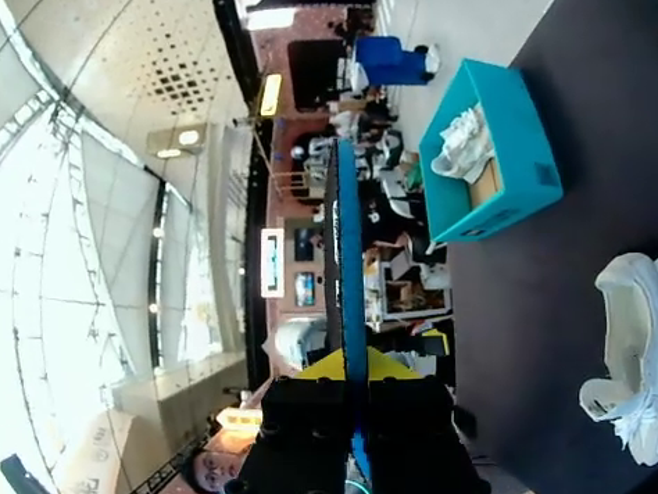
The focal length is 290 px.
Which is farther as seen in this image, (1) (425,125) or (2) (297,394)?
(1) (425,125)

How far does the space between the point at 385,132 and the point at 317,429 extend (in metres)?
4.722

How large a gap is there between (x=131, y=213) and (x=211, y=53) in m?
3.921

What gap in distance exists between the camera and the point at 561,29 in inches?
10.90

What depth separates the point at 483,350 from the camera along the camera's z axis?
69.5 centimetres

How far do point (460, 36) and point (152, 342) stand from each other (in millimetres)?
6625

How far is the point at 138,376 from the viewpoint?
4.202 m

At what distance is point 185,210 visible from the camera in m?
6.061

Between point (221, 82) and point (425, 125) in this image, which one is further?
point (221, 82)

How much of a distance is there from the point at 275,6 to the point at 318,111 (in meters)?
2.886

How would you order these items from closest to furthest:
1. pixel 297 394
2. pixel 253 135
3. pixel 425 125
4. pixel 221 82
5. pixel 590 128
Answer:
pixel 297 394
pixel 590 128
pixel 425 125
pixel 221 82
pixel 253 135

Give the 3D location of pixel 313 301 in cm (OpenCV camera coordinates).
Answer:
(-41.7, 139.4, 737.0)

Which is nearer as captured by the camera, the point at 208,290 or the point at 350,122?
the point at 350,122

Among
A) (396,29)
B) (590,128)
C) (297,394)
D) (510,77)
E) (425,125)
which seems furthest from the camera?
(396,29)

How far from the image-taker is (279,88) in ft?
19.585

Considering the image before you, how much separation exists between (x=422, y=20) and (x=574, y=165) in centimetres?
355.7

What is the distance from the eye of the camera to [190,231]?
20.318ft

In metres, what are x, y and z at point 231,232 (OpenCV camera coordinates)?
(-2.497, -0.360, 7.160)

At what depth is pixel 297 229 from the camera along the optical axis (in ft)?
24.791

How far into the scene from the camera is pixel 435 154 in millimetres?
764

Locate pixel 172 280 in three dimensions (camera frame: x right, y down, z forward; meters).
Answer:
(-3.378, 0.734, 5.641)

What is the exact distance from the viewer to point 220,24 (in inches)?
196.18

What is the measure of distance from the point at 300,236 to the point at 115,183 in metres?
4.686
